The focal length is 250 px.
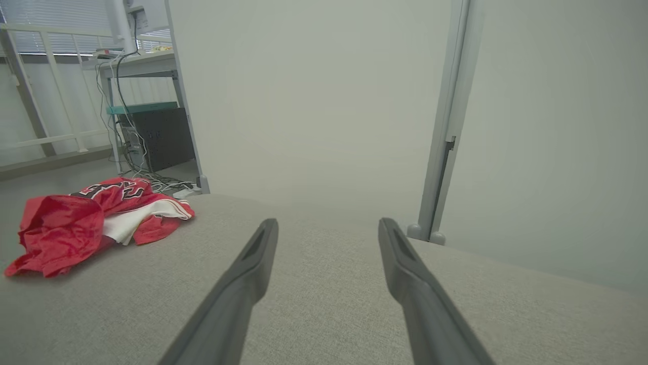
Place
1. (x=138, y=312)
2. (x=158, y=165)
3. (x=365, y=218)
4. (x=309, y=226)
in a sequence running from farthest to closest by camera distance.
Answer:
(x=158, y=165), (x=365, y=218), (x=309, y=226), (x=138, y=312)

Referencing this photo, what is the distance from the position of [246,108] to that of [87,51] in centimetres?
225.6

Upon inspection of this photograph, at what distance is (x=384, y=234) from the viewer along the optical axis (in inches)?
3.88

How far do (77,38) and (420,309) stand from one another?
3.289 m

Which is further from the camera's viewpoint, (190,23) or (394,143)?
(190,23)

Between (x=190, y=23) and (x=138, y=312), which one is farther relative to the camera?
(x=190, y=23)

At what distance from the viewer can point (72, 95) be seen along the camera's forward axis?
2.164m

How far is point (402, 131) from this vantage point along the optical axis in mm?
664

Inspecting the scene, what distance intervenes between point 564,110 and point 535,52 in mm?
127

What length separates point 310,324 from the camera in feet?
0.872

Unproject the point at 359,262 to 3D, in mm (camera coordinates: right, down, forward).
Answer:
(53, 89, 366)

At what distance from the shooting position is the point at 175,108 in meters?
1.946

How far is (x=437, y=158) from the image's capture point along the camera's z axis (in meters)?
0.647

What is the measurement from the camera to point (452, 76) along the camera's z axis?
22.27 inches

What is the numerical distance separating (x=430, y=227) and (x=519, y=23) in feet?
1.640

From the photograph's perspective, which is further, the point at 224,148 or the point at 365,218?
the point at 224,148

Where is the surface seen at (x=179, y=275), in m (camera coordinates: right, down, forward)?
(-0.198, 0.101, 0.341)

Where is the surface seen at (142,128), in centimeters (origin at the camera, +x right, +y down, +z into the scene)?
(-130.8, -52.8, 177.1)

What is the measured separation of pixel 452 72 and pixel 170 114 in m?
2.030

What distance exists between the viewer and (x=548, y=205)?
0.542 metres

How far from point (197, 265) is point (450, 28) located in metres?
0.682

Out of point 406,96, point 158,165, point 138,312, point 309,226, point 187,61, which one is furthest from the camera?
point 158,165

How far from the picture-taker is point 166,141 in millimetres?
1939
